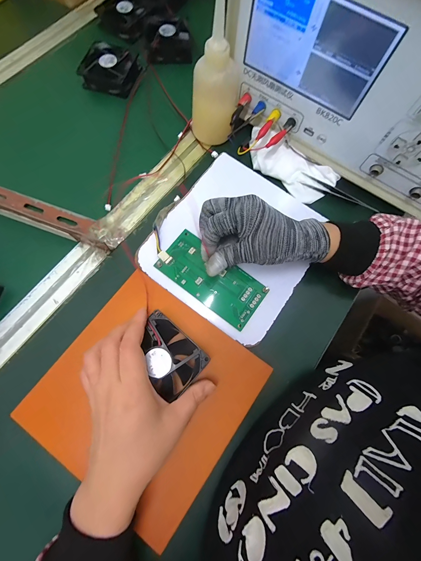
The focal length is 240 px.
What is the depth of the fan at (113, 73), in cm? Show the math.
Edges: (80, 61), (138, 77)
True span ≈ 10.0 cm
Apparent span = √((138 - 80)² + (77 - 61)²) = 60 px
Distance from the camera = focal length · true span / apparent span = 240 · 10.0 / 60 = 40.0 cm
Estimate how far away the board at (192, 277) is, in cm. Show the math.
Edges: (167, 248), (254, 311)
True span ≈ 13.5 cm
Apparent span = √((254 - 167)² + (311 - 248)²) = 107 px
Distance from the camera = focal length · true span / apparent span = 240 · 13.5 / 107 = 30.3 cm
